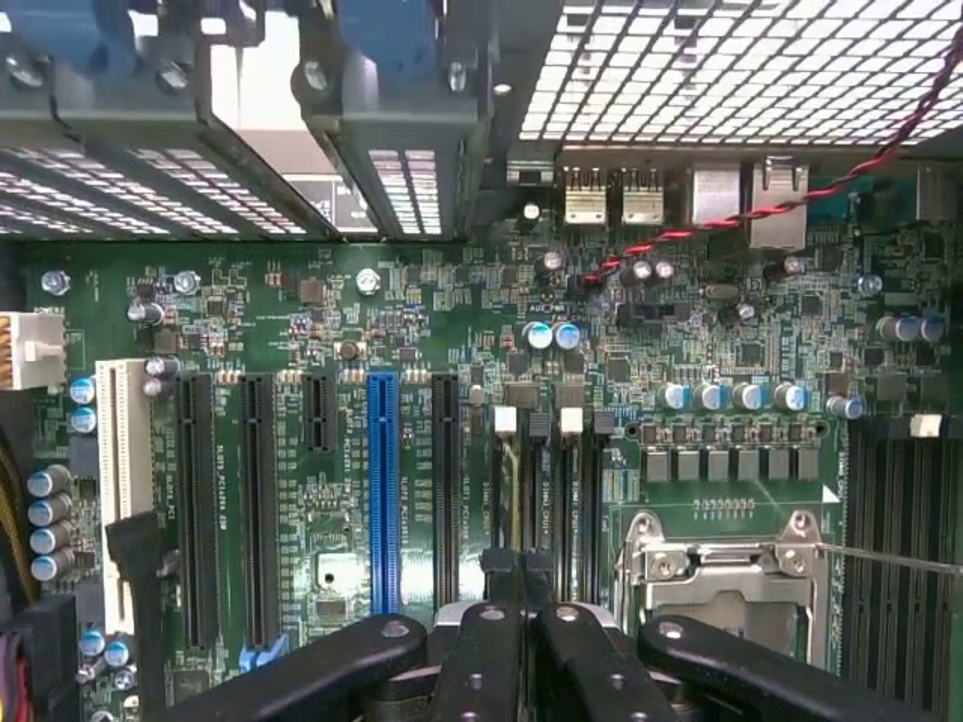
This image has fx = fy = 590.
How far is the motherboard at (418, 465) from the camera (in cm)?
19.6
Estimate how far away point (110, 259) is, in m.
0.191
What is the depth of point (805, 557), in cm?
20.2
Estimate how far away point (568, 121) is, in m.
0.144
